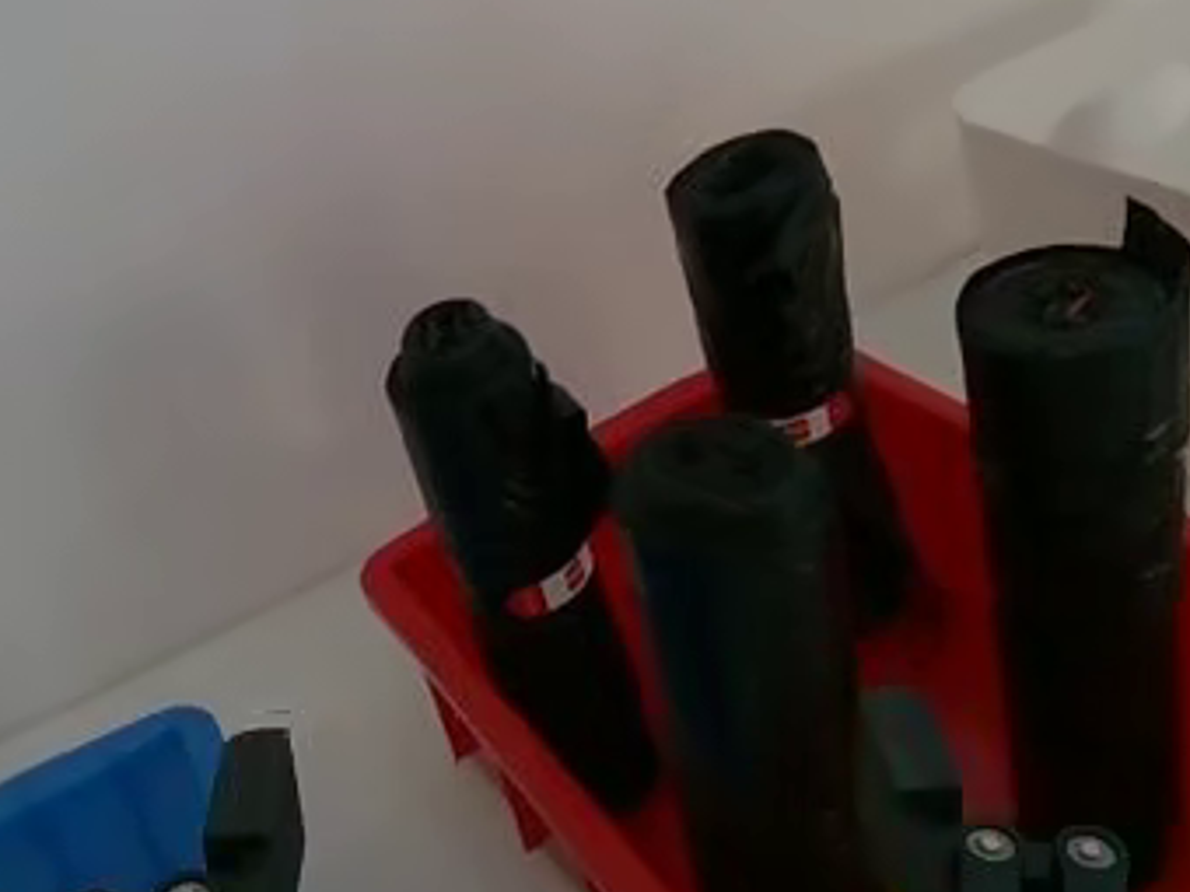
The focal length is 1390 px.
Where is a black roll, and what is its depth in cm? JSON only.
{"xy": [1069, 330], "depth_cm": 27.3}
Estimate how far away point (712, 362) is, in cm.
38.7
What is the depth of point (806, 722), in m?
0.265
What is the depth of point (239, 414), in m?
0.497
